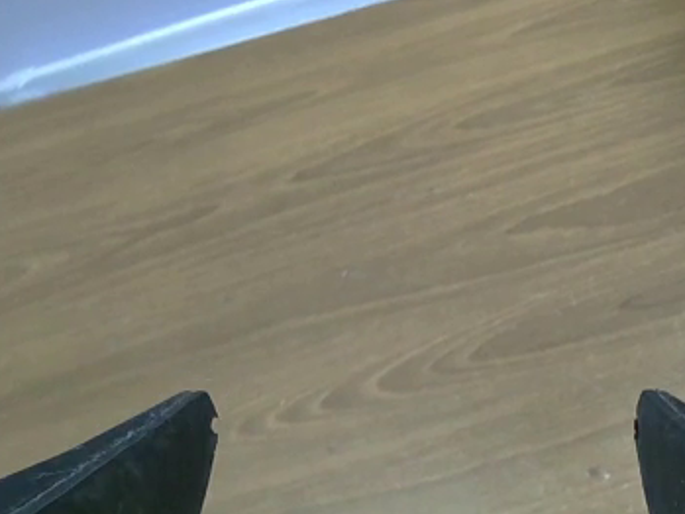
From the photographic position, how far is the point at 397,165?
0.532 metres

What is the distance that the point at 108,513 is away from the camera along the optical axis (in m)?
0.110

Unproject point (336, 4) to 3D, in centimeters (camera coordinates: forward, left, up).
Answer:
(63.2, 0.3, 20.0)

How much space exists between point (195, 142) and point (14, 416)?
0.222 metres

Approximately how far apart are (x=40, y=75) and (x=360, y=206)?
1.043 feet

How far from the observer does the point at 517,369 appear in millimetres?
439

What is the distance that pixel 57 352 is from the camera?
0.517 metres

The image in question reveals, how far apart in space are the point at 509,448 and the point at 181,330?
0.723 ft

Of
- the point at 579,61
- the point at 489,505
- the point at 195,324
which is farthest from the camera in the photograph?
the point at 579,61

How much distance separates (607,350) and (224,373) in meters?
0.232

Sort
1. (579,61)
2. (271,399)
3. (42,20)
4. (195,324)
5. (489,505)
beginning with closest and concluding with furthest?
(489,505) → (271,399) → (195,324) → (579,61) → (42,20)

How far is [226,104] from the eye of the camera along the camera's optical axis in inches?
23.41

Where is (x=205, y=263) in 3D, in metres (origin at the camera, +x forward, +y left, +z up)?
(0.526, 0.089, -0.005)

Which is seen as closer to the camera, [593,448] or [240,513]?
[593,448]

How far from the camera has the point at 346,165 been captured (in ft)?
1.777

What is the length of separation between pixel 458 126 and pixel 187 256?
20.4 centimetres

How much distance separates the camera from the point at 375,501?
42.0cm

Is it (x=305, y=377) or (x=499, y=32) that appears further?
(x=499, y=32)

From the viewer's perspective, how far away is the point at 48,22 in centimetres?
64.5

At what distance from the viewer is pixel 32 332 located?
0.529m

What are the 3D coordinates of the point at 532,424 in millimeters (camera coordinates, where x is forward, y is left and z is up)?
(421, -108, -95)

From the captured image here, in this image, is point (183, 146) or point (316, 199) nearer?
point (316, 199)

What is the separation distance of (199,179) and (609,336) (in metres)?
0.303
